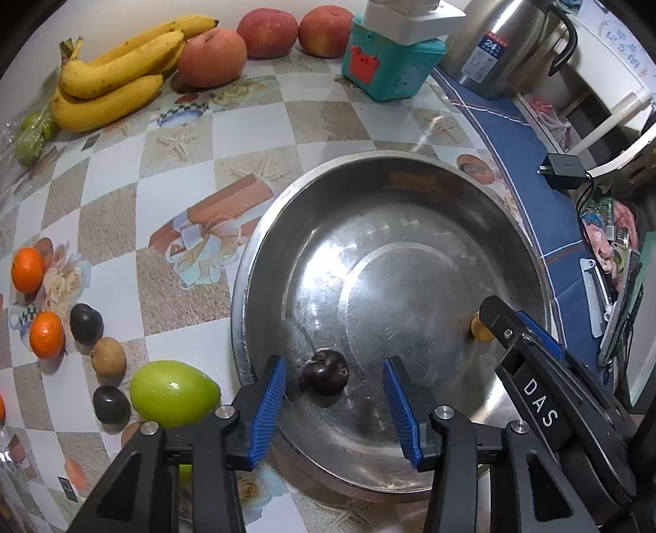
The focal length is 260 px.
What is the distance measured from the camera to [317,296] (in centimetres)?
16.4

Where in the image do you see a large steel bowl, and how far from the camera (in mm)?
(412,192), 190 mm

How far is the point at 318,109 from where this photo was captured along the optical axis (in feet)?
0.707

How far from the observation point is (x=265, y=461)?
5.00 inches

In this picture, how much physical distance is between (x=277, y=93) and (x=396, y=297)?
0.718 ft

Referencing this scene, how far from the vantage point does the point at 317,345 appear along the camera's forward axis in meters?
0.155

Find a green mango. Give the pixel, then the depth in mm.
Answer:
(174, 392), 105 mm

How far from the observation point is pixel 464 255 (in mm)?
194

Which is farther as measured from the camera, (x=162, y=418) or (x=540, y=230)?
(x=540, y=230)

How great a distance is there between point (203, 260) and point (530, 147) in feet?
1.497

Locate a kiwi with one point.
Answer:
(107,357)

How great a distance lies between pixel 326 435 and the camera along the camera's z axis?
13.0 cm

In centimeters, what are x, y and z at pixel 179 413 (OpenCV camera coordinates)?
(-7.7, 7.3, 10.4)

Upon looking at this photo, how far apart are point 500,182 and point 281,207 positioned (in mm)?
240

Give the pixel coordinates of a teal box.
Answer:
[387, 64]

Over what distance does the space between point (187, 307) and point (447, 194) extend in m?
0.205

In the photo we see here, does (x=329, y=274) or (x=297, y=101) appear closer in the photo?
(x=329, y=274)

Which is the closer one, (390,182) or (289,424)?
(289,424)

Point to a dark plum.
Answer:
(85,322)

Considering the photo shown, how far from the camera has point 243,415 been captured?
73mm

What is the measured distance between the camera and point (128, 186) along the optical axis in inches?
6.39

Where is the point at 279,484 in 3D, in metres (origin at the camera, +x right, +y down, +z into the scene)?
(-0.032, 0.137, 0.123)
